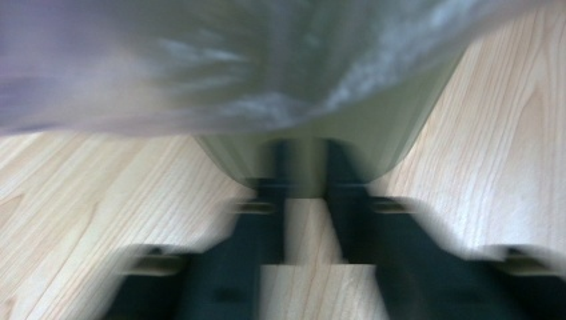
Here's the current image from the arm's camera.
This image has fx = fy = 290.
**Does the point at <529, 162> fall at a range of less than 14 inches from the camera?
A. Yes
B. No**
A

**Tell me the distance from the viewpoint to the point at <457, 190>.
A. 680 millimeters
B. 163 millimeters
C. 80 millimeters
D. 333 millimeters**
B

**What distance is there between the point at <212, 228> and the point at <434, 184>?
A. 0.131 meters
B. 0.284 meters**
A

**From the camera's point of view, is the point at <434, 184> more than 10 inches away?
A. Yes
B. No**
B

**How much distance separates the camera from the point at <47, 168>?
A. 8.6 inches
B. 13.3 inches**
A

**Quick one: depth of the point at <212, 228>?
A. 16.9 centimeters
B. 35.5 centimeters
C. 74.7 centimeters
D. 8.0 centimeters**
A

